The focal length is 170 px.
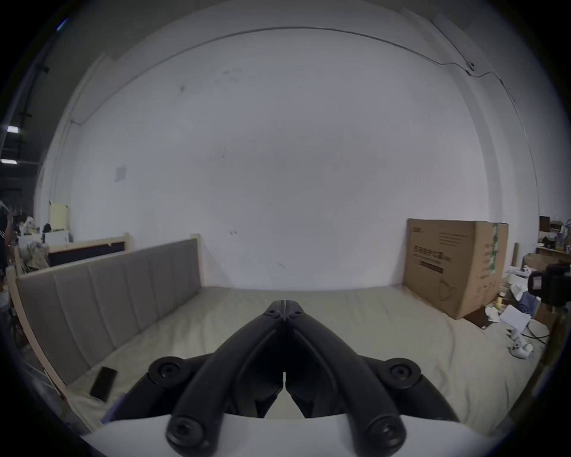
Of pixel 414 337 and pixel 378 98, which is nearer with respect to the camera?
pixel 414 337

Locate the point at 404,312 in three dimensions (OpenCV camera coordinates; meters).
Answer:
(0.617, 0.436, 0.670)

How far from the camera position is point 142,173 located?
1.131 meters

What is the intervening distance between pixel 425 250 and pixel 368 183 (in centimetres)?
58.9

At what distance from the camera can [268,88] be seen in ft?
3.388

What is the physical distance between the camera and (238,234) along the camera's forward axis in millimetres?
1116

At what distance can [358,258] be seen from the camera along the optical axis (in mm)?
1086

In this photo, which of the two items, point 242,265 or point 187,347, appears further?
point 242,265

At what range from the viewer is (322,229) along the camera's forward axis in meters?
1.087

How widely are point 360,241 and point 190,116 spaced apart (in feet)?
5.497

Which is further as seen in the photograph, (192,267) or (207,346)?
(192,267)

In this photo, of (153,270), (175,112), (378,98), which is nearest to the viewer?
(153,270)

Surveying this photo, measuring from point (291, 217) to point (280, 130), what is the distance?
2.042 feet

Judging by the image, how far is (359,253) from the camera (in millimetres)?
1083

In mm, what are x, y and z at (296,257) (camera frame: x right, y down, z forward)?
(71, 189, 1106)

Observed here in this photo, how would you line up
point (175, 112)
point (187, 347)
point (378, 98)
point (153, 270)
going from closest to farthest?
point (187, 347)
point (153, 270)
point (378, 98)
point (175, 112)

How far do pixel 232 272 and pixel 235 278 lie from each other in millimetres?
51

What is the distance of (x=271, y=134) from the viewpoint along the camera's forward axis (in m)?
1.060

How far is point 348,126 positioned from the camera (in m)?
1.020

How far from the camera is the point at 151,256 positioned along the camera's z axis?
0.624 m

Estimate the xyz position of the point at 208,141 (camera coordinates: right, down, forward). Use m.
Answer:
(-0.583, -0.663, 1.087)

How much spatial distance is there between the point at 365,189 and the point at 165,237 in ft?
5.103

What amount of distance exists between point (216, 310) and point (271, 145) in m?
1.081
